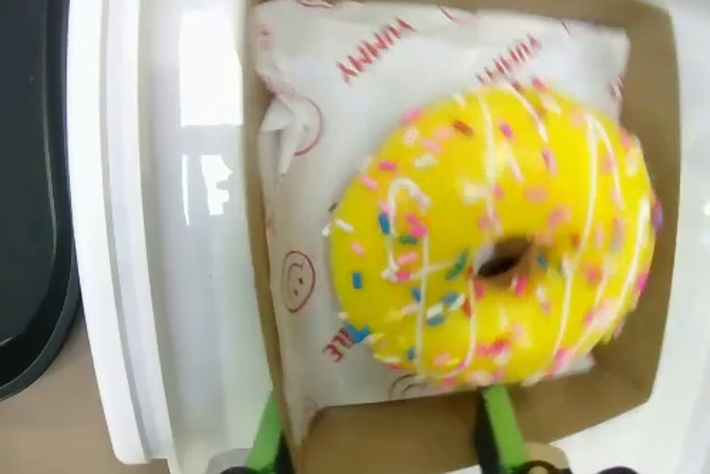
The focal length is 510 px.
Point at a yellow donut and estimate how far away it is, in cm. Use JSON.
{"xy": [517, 168], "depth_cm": 11.8}
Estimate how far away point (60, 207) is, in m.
0.136
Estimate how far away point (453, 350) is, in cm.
12.7
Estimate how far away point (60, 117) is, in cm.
13.0
